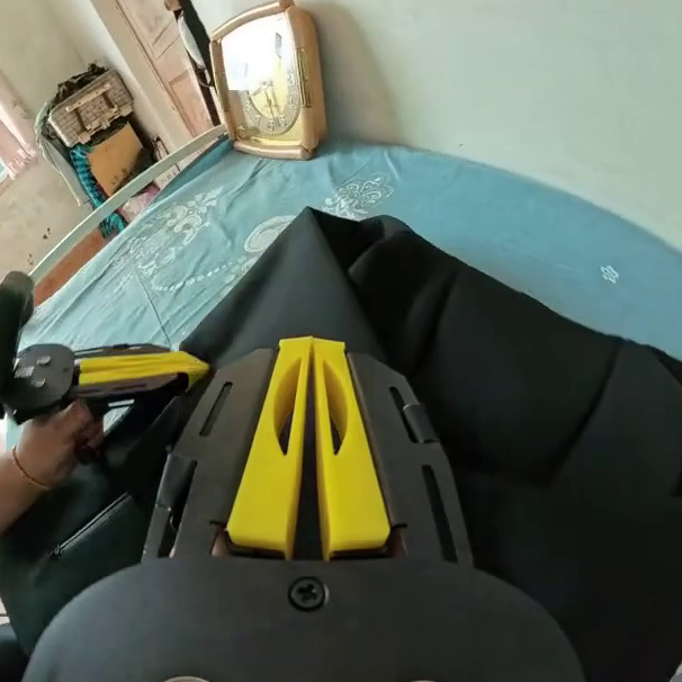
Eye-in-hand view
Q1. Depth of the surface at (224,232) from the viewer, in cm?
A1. ~52.5cm

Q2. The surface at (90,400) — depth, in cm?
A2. ~18.7cm

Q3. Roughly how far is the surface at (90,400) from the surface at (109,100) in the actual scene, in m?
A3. ~2.128m

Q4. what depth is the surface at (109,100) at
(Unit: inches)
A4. ~47.4in

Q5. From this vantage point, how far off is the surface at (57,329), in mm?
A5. ~516mm

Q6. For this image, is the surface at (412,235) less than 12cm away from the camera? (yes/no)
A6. No

